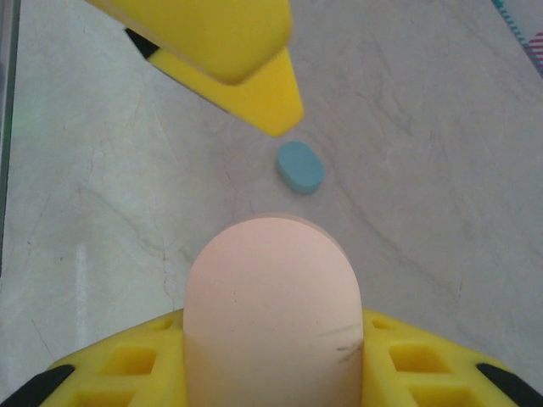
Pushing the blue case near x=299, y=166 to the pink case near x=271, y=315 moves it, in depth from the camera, closer
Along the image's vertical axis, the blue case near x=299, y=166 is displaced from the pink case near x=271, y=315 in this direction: up.
